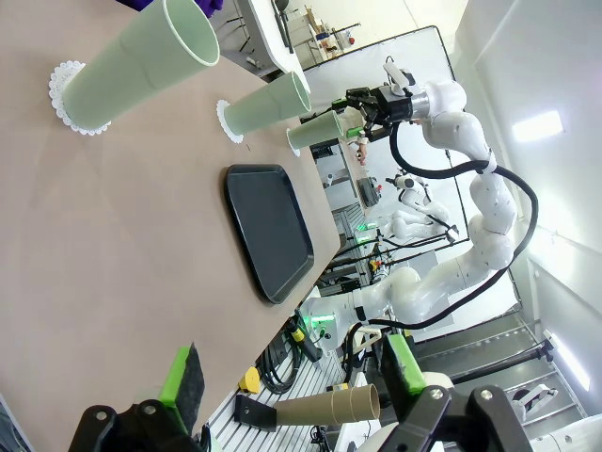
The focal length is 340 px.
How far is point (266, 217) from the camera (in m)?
0.737
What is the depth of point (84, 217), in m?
0.279
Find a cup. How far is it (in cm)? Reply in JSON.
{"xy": [167, 44], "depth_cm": 22.6}
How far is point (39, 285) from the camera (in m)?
0.212
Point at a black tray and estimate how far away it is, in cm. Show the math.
Location: (260, 193)
Edge pixels: (249, 165), (292, 288)
Size in the image = √((292 - 249)² + (288 - 165)²) = 130 px
Actual size ≈ 27.7 cm
Distance = focal length · actual size / size in the image = 340 · 27.7 / 130 = 72.4 cm
